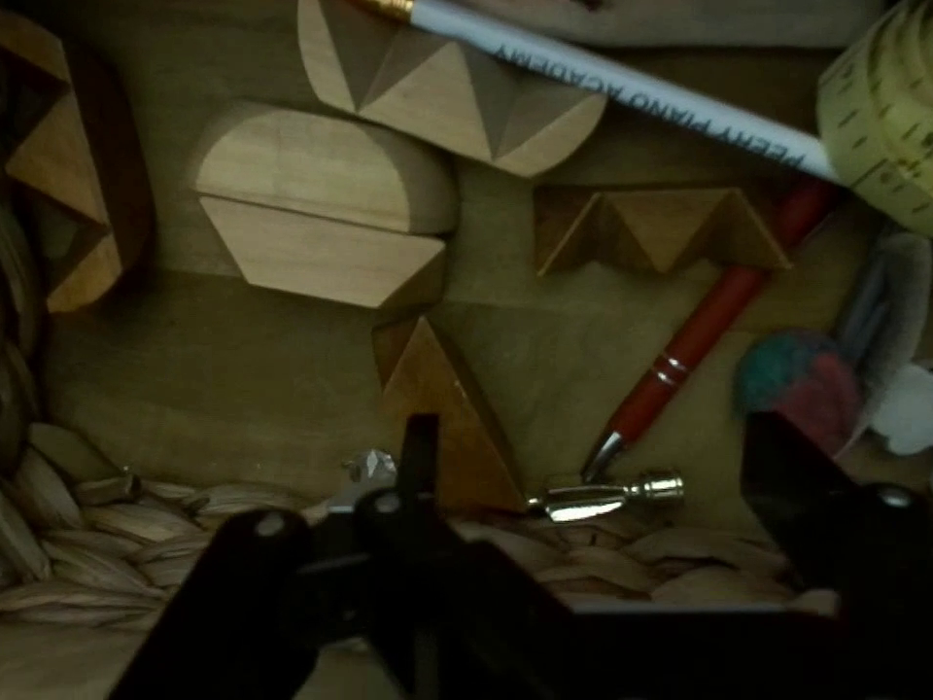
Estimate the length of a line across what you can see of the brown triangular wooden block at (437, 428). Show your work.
Actual size ≈ 6.0 cm
Opposite edges: (383, 326), (480, 508)
Size in pixels = √((480 - 383)² + (508 - 326)²) = 206 px
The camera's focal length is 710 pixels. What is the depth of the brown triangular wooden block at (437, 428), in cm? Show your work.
Depth = focal length × actual size / size in pixels = 710 × 6.0 / 206 = 20.7 cm
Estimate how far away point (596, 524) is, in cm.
21.8
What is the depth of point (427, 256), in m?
0.182
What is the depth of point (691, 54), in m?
0.177
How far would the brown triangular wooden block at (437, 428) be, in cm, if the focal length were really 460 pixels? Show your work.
Depth = focal length × actual size / size in pixels = 460 × 6.0 / 206 = 13.4 cm
